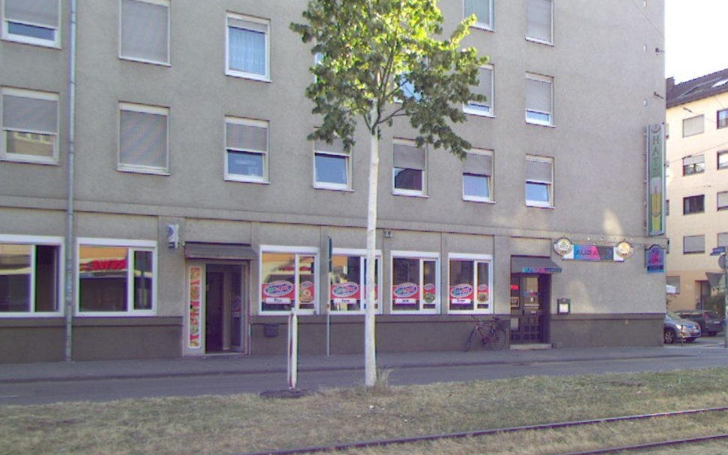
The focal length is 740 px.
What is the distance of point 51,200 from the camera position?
1869 cm

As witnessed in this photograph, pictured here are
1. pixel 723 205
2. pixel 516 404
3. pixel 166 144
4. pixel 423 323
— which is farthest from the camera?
pixel 723 205

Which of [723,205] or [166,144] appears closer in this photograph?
[166,144]

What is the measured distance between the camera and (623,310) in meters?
26.2

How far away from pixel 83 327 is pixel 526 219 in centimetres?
1381

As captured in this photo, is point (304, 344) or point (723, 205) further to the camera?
point (723, 205)

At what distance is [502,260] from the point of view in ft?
78.9

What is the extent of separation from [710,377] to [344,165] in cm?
1272

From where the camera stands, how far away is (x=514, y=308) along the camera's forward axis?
963 inches

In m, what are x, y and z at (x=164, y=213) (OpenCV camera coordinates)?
(-5.02, -0.31, 19.74)

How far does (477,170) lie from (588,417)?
51.9ft

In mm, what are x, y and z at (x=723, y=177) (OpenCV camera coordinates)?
(24778, -3342, 48841)

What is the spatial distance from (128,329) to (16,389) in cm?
584

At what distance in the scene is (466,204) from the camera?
2363 centimetres

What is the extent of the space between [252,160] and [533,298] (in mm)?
10418

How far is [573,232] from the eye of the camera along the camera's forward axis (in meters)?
25.4

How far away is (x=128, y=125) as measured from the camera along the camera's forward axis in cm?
1968

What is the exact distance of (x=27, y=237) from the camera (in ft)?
60.7

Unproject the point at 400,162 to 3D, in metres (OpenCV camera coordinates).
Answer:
(1.16, -1.91, 22.86)

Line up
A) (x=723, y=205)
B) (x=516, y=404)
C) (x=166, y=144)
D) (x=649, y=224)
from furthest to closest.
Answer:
(x=723, y=205) > (x=649, y=224) > (x=166, y=144) > (x=516, y=404)

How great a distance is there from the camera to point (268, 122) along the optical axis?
2109 cm

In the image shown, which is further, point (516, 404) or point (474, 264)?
point (474, 264)

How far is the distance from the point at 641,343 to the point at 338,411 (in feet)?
63.9
